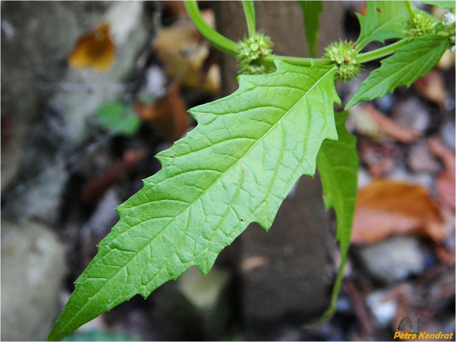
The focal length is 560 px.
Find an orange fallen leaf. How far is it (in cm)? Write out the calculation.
Position in the image: (395, 212)
Endpoints: (355, 211), (441, 215)
Apparent span = √((441 - 355)² + (215 - 211)²) = 86 px
Real span ≈ 4.3 cm
Distance = focal length × real span / apparent span = 560 × 4.3 / 86 = 28.0 cm
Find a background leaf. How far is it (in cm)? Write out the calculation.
Position in the image: (340, 190)
Endpoints: (327, 316), (340, 113)
Apparent span = √((340 - 327)² + (316 - 113)²) = 203 px
Real span ≈ 5.9 cm
Distance = focal length × real span / apparent span = 560 × 5.9 / 203 = 16.3 cm
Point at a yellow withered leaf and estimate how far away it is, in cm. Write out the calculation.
Position in the image: (94, 49)
Endpoints: (73, 67), (110, 28)
Apparent span = √((110 - 73)² + (67 - 28)²) = 54 px
Real span ≈ 2.5 cm
Distance = focal length × real span / apparent span = 560 × 2.5 / 54 = 25.9 cm
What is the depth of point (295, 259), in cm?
25.8
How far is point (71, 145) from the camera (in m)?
0.280
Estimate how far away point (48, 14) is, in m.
0.251
